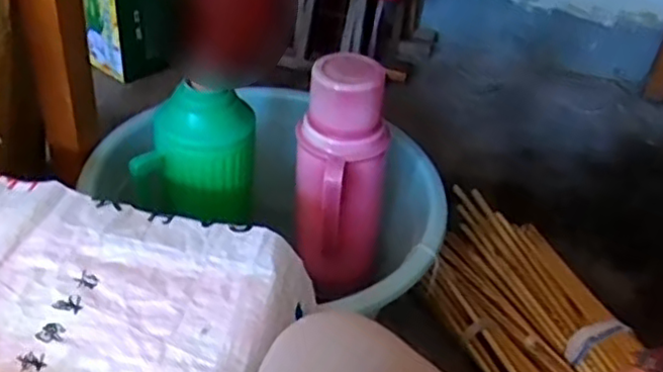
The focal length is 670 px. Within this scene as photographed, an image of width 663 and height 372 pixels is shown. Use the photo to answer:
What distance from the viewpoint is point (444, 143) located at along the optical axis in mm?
1228

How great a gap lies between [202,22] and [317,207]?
66.4cm

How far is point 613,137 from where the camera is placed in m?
1.228

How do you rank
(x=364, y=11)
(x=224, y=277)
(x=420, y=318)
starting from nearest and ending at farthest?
(x=224, y=277) < (x=420, y=318) < (x=364, y=11)

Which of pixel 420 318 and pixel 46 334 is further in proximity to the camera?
pixel 420 318

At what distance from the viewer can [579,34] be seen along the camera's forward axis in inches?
53.57

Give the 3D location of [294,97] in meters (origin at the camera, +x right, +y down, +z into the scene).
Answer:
(-0.057, -0.136, 1.027)

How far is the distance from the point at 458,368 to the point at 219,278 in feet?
1.350

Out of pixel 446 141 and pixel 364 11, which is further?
pixel 364 11

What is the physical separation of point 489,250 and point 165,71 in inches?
29.81

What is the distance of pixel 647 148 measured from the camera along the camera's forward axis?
3.940ft

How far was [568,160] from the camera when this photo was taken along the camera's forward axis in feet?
3.919

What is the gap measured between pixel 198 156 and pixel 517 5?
87.6 cm

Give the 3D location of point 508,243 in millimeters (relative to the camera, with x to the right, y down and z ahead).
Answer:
(260, 84, 981)

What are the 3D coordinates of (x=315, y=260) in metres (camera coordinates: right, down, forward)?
(-0.021, 0.099, 0.891)

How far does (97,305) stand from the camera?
1.867 ft

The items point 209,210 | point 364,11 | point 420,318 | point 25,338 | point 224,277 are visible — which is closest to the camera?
point 25,338

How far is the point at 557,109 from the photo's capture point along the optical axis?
1345 mm

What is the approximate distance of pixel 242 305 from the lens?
1.913ft

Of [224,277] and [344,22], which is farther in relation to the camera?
[344,22]

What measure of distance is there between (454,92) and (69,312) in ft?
3.176

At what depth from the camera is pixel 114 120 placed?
4.110 ft

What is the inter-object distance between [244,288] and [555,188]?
747mm
